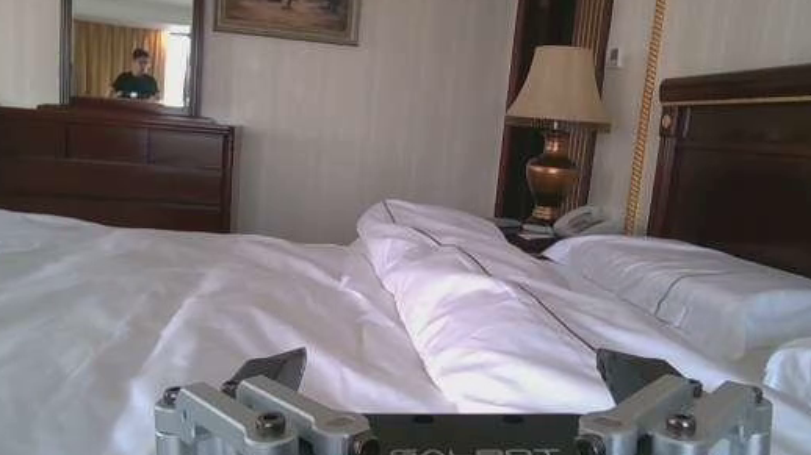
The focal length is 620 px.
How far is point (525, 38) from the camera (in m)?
3.580
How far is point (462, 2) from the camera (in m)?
3.619
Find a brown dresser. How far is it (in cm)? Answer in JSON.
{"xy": [105, 161], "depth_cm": 290.5}
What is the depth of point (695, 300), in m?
1.306
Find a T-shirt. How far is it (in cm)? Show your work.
Location: (133, 86)
Edges: (113, 85), (157, 85)
Apparent size = 157 - 113 = 44 px
True size ≈ 22.5 cm
Distance from the camera = focal length · true size / apparent size = 620 · 22.5 / 44 = 317.0 cm
